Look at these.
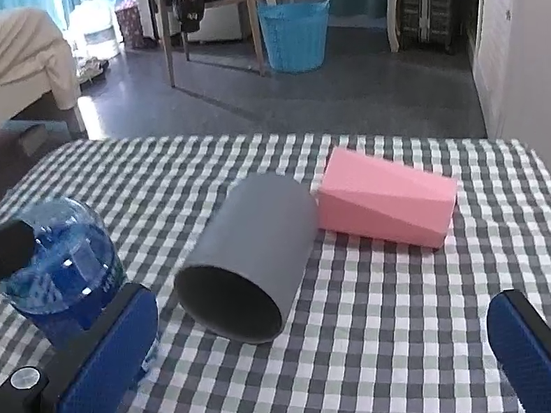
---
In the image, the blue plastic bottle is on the left.
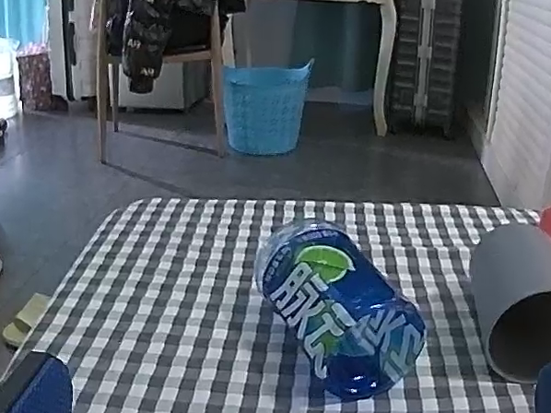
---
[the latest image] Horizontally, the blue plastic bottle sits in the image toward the right.
